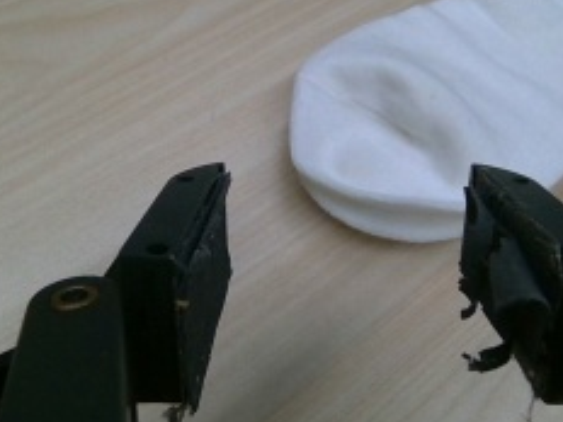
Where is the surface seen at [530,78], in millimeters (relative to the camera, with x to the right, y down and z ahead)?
(92, -49, 188)

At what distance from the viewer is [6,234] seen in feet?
0.473

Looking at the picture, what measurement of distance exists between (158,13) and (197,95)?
4.1cm

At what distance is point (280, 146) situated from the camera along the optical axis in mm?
168

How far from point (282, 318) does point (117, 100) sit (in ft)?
0.286

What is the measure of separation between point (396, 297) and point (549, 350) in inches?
3.12

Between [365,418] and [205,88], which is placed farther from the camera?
[205,88]

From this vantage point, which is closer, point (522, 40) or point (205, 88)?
point (205, 88)

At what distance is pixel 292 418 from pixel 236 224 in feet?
0.177

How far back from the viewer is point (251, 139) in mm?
168

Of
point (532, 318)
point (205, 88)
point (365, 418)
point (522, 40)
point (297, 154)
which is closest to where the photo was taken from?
point (532, 318)

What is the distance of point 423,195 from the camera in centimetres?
15.1

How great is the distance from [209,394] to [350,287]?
4.6 centimetres

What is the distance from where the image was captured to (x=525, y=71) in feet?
0.619

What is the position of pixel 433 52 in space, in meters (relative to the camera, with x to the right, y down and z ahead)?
(0.054, -0.056, 0.182)

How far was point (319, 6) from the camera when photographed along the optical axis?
0.202 metres

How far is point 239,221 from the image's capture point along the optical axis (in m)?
0.154

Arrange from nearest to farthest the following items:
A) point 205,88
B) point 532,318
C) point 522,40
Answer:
1. point 532,318
2. point 205,88
3. point 522,40

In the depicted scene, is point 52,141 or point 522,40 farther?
point 522,40

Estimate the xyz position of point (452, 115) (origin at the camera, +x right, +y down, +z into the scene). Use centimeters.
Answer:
(5.3, -3.0, 15.9)

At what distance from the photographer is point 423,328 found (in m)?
0.145

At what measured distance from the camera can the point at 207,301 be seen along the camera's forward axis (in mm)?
84

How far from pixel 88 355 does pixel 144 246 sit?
0.018 metres
